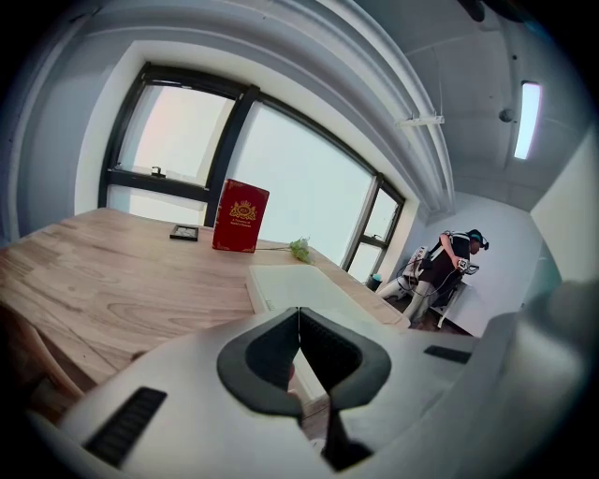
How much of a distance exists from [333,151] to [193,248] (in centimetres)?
146.0

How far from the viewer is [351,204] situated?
163.4cm

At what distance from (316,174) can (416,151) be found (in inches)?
43.85

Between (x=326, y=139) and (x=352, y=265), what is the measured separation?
5.429 feet

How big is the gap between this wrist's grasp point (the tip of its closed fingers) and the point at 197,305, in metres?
0.27

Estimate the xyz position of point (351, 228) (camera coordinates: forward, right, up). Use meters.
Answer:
(1.776, 0.685, 0.149)

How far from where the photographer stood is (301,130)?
107.4cm

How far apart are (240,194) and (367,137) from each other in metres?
1.22

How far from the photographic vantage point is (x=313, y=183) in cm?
130.8

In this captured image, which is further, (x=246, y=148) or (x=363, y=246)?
(x=363, y=246)

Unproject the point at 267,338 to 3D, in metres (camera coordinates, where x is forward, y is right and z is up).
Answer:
(0.071, -0.018, -0.057)

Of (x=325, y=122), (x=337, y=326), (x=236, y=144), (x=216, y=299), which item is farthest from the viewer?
(x=325, y=122)

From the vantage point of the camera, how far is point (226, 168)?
2.802 ft

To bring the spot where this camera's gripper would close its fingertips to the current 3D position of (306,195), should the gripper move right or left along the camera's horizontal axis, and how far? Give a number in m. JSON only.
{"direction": "right", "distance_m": 0.064}

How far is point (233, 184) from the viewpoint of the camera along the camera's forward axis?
1.519 ft

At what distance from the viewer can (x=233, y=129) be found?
0.77 metres

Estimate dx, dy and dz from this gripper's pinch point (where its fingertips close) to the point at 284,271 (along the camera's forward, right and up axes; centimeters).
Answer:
(28.1, -5.0, -3.6)

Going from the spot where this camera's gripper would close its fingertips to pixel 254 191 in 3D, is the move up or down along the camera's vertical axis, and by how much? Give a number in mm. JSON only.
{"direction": "up", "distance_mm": 241}

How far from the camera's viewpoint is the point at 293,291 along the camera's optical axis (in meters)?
0.31

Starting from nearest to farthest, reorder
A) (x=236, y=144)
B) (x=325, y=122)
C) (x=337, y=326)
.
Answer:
(x=337, y=326), (x=236, y=144), (x=325, y=122)

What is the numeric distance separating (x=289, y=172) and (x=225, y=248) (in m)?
0.93

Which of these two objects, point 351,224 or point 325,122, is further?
point 351,224

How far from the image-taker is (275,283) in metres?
0.33

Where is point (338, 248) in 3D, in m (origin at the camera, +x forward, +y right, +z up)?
(1.776, 0.506, -0.107)

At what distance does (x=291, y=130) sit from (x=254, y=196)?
0.94 metres

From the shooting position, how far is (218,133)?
0.79 meters
